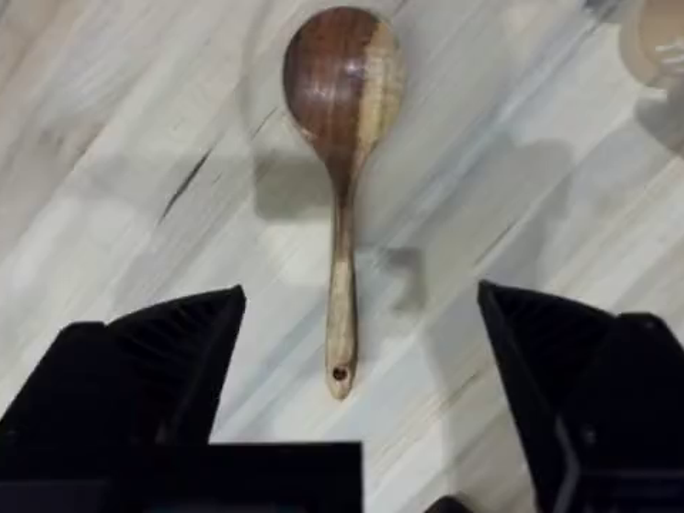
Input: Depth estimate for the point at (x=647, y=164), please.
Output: Roughly 12.4 inches
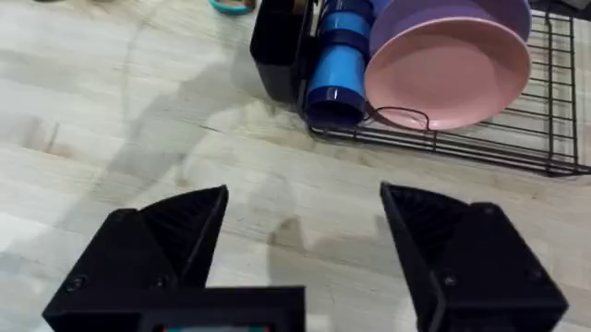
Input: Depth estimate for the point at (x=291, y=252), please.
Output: Roughly 17.3 inches
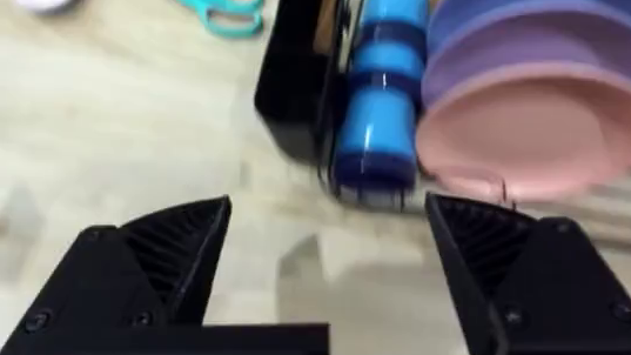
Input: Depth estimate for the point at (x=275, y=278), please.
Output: Roughly 16.6 inches
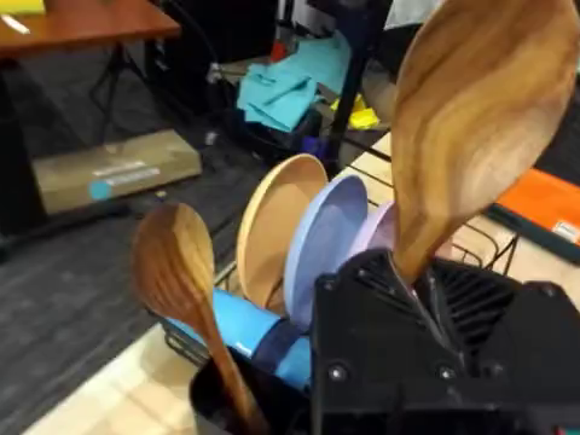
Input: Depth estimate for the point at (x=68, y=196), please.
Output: Roughly 67.9 inches
